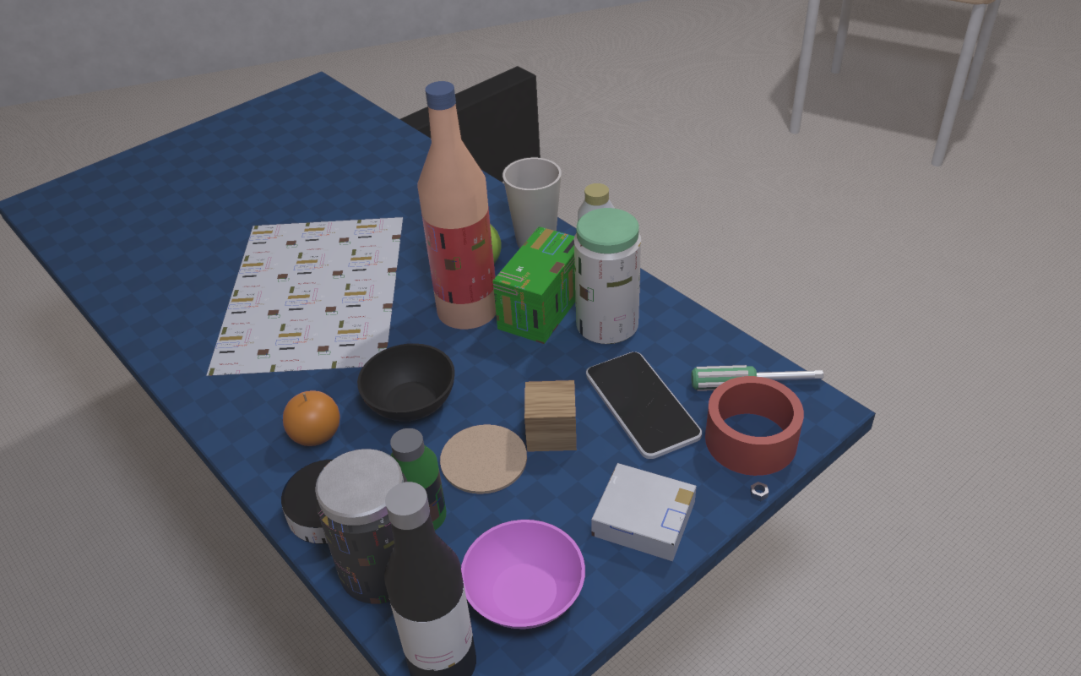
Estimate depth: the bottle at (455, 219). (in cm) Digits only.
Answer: 105.6
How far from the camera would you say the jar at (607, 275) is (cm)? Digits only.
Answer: 105.7
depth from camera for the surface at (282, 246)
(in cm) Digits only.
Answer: 130.6
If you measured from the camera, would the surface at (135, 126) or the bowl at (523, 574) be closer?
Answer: bowl at (523, 574)
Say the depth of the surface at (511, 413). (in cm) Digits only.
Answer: 106.0
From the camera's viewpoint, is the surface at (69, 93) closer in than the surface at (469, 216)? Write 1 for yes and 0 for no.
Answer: 0
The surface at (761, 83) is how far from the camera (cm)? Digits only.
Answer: 284.7
